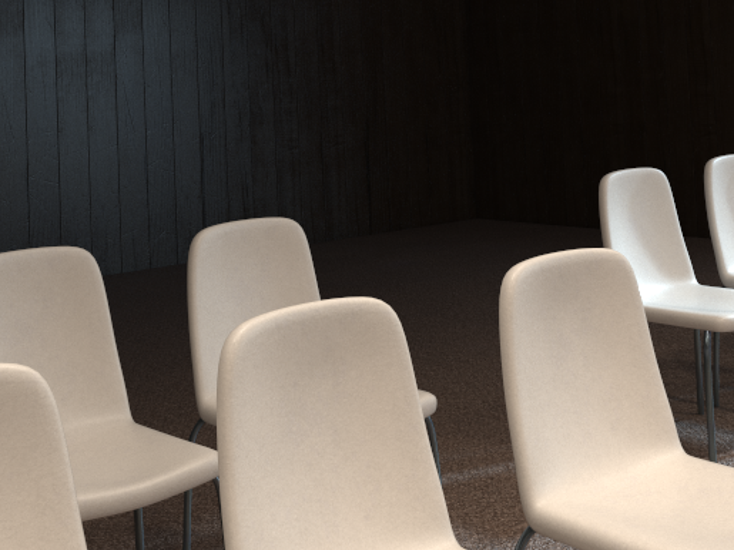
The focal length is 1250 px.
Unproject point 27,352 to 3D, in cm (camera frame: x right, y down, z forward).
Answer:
(-79, 17, 310)

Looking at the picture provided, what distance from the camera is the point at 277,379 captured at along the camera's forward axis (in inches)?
83.6

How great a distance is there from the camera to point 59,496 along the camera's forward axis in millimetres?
1903

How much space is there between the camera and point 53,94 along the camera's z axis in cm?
841

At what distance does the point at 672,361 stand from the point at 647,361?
9.48ft

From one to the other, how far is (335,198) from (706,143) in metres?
2.90

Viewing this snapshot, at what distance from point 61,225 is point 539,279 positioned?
256 inches

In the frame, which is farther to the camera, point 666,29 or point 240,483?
point 666,29

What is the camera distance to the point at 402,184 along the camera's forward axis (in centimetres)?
1030

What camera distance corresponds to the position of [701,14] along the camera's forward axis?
28.2 ft

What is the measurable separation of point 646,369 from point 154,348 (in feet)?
13.2

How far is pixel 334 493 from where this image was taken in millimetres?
2189

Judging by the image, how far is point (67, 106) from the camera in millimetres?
8481

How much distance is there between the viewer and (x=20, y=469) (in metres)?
1.89

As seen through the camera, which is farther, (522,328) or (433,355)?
(433,355)

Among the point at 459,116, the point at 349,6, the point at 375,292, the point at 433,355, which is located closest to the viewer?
the point at 433,355

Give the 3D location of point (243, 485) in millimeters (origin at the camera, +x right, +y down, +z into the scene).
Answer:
(-186, 310, 2040)

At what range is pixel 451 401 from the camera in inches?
199

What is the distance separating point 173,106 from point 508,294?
6829mm

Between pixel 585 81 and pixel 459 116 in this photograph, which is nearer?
pixel 585 81

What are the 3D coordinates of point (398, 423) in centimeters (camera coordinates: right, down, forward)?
(6, 25, 225)

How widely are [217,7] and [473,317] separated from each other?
365 cm

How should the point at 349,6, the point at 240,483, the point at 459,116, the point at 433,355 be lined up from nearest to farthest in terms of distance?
the point at 240,483, the point at 433,355, the point at 349,6, the point at 459,116
